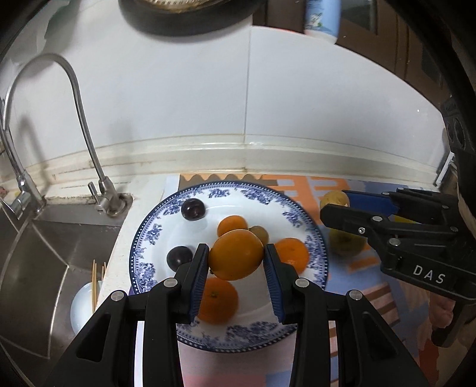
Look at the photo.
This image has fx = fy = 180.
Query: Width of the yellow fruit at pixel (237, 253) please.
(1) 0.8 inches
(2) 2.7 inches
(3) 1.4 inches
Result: (3) 1.4 inches
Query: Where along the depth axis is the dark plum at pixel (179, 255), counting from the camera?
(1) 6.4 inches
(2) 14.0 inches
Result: (1) 6.4 inches
